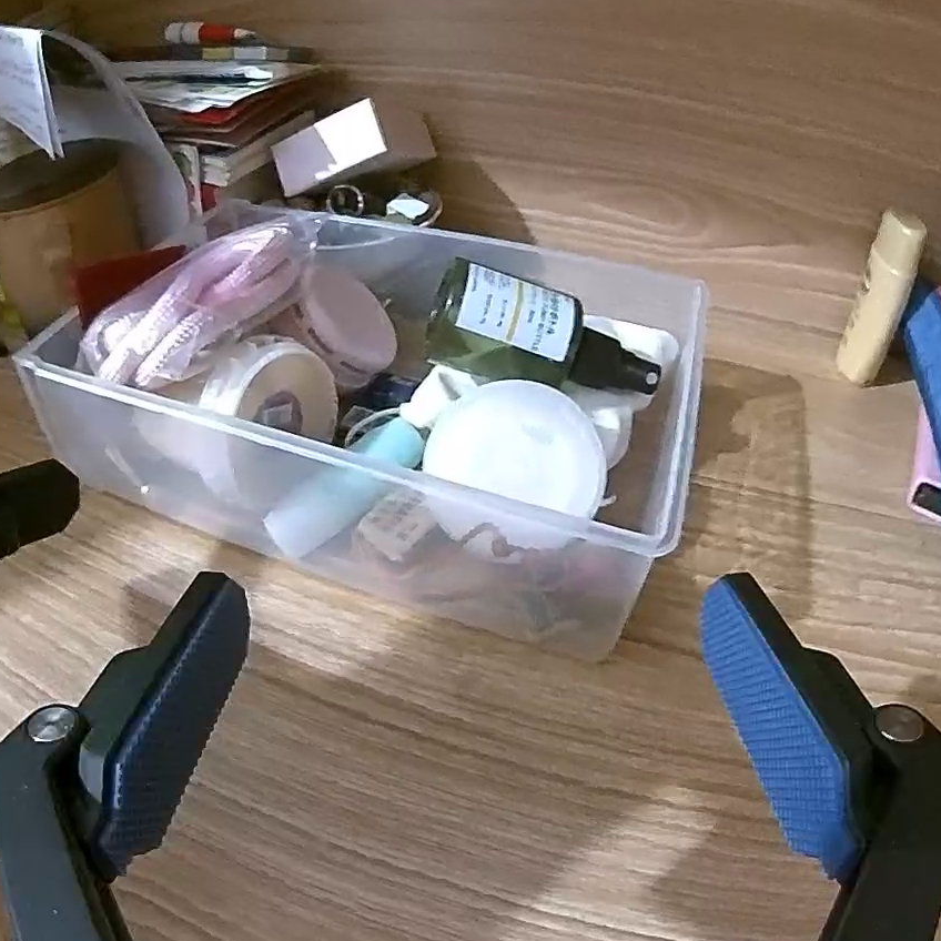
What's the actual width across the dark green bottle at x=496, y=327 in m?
0.034 metres.
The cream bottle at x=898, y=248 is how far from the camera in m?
0.300 metres.
